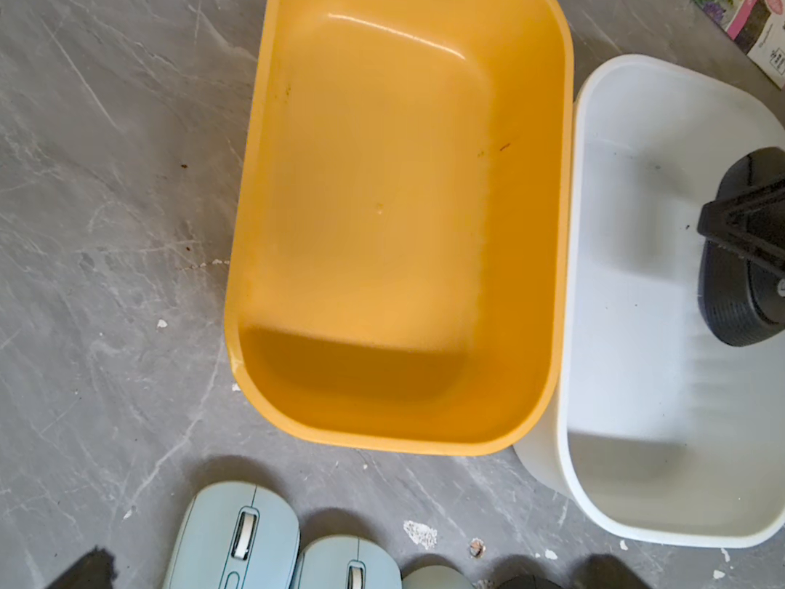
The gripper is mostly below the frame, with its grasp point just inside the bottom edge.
**Would a move to the left bring the gripper in line with the yellow bin @ [397, 290]? True or false?**
false

**Which way must you shift to be aligned with the white bin @ [664, 438]: left or right?**
Right for the white bin @ [664, 438].

**Estimate depth: the white bin @ [664, 438]. A rough figure will do.**
About 324 millimeters.

**What forward advance puts the fingertips level with the yellow bin @ [397, 290]? A rough figure will do.**
Still 199 millimeters.

